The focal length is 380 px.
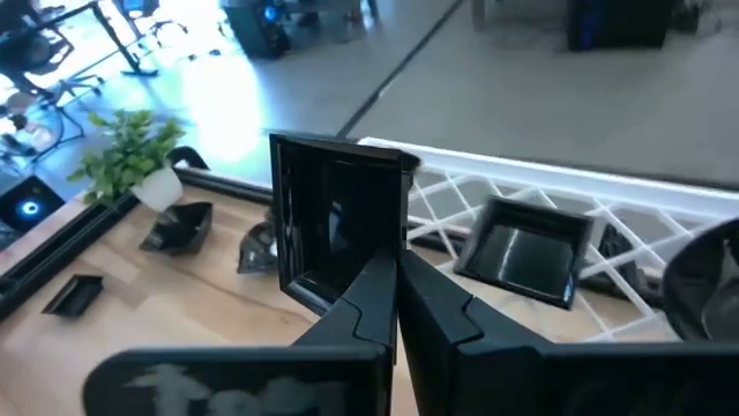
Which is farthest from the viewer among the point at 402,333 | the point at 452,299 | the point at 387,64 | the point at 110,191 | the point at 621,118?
the point at 387,64

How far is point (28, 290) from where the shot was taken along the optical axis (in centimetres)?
54.7

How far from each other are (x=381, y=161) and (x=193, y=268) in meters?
0.47

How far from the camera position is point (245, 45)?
352.8 centimetres

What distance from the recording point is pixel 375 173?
0.12 meters

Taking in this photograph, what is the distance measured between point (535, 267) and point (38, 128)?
13.270ft

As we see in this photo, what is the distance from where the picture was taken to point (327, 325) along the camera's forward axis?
64mm

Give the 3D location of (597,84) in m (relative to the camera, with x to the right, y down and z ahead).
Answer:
(1.213, -0.634, 1.967)

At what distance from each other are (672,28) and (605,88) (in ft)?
2.16

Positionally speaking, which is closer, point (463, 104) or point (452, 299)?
point (452, 299)

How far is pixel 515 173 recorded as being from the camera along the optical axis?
0.889 feet

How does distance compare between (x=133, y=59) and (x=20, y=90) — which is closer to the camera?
(x=20, y=90)

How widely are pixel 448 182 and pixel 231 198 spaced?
416 mm

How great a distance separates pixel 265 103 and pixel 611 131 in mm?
2246

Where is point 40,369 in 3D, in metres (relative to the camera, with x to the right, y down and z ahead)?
(-0.392, 0.197, 0.449)

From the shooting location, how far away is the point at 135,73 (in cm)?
424.0

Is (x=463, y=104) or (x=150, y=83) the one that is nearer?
(x=463, y=104)

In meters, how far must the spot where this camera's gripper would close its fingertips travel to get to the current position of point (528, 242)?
0.14

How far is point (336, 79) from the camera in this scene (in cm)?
281.6

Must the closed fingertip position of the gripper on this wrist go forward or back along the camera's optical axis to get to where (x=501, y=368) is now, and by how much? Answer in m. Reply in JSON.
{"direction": "back", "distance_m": 0.065}

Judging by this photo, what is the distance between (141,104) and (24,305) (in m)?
3.60

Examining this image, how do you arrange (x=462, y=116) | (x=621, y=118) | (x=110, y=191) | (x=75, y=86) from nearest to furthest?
(x=110, y=191) < (x=621, y=118) < (x=462, y=116) < (x=75, y=86)

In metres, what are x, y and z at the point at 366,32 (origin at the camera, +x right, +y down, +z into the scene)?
(-0.006, -1.514, 3.299)

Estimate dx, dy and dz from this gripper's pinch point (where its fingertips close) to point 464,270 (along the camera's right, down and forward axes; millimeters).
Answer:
(47, 20, 115)

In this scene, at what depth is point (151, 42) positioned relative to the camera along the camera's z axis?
413.0cm

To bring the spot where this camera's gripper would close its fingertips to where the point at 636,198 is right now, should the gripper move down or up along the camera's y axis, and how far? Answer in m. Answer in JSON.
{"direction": "up", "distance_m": 0.023}

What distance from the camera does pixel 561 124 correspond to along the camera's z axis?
1818mm
